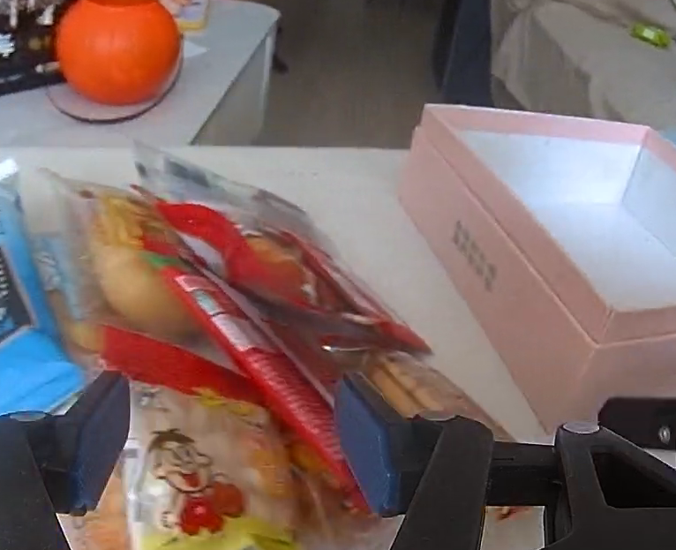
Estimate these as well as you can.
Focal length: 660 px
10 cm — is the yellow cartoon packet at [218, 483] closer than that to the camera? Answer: nope
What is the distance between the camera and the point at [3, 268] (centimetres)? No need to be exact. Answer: 22 cm
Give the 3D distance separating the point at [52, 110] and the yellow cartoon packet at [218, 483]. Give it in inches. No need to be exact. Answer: 26 in
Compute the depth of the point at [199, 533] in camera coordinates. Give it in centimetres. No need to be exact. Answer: 17 cm
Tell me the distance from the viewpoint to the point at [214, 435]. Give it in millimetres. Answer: 197 mm
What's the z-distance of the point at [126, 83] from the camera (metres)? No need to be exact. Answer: 0.71 m
